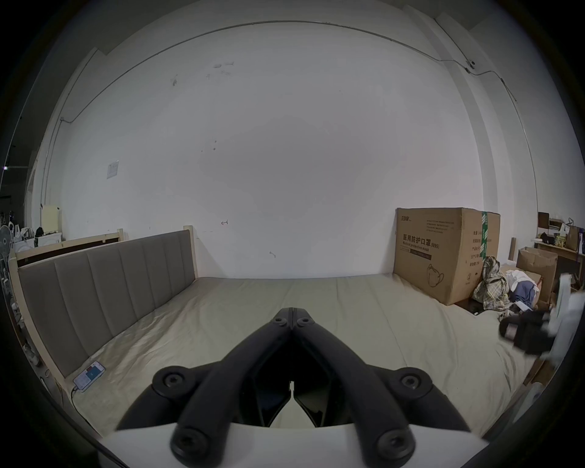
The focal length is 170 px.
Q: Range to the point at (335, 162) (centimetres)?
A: Maybe 109 centimetres.
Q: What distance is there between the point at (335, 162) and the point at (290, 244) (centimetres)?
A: Straight line: 65 centimetres.
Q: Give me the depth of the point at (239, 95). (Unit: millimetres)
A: Roughly 1022 millimetres.
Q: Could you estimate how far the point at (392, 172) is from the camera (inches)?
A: 43 inches.
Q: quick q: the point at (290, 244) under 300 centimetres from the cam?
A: Yes.
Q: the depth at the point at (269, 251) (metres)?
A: Estimated at 1.16 metres.
